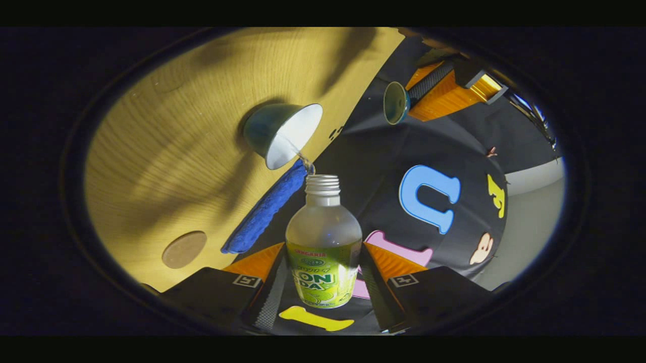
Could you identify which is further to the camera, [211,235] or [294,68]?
[211,235]

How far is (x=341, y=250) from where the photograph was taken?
0.350ft

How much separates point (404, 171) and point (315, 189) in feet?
1.88

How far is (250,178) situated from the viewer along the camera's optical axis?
24.1 cm

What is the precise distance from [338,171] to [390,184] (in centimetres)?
20.7

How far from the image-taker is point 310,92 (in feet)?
0.68

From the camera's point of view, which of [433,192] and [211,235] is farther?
[433,192]

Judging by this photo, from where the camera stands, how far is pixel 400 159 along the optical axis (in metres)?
0.61

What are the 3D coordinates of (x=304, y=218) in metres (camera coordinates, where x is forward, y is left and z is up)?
(0.116, 0.015, -0.028)

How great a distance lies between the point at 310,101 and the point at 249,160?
148mm

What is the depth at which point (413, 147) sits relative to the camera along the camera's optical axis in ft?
2.04

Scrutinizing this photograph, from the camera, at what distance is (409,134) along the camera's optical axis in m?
0.65

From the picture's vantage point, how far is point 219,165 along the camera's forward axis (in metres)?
0.15

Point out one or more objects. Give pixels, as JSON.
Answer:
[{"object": "water bottle", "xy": [323, 237]}, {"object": "wooden table", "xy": [166, 126]}, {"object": "lid", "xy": [396, 103]}, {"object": "round coaster", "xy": [183, 249]}, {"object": "teal teacup", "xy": [282, 134]}]

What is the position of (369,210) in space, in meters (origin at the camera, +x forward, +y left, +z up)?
(0.539, -0.159, -0.098)

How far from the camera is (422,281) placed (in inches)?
2.49

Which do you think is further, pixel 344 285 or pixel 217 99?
pixel 344 285

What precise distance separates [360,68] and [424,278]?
17.78 inches
